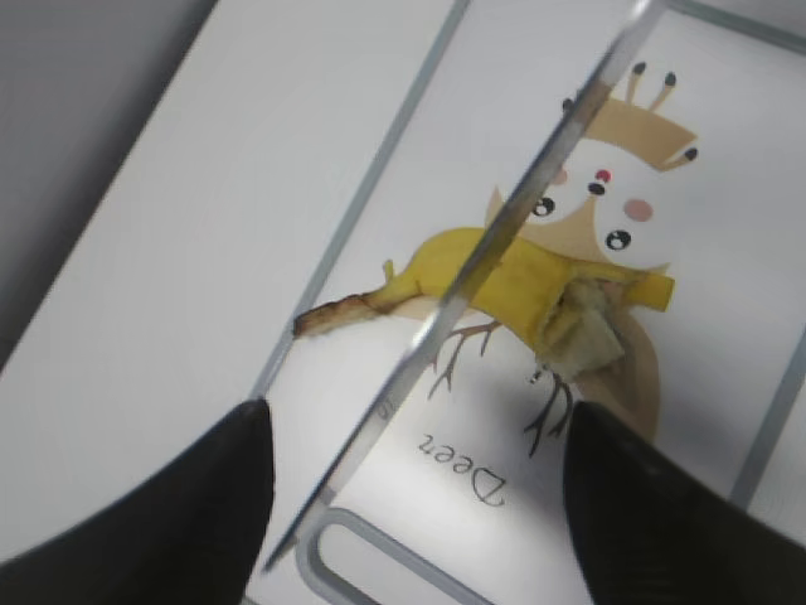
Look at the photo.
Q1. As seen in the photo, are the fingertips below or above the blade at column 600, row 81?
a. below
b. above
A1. a

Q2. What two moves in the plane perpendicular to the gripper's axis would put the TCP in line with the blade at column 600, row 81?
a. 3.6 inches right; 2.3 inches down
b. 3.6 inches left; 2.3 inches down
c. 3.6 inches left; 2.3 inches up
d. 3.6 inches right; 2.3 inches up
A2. d

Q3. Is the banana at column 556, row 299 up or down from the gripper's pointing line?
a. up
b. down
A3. b

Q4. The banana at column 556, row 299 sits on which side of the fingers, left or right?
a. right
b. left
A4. a

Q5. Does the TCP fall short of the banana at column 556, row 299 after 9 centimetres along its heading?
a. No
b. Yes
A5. b

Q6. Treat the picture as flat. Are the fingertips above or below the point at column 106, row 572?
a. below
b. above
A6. b

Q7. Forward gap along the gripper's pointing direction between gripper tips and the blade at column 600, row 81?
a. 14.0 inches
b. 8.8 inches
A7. b

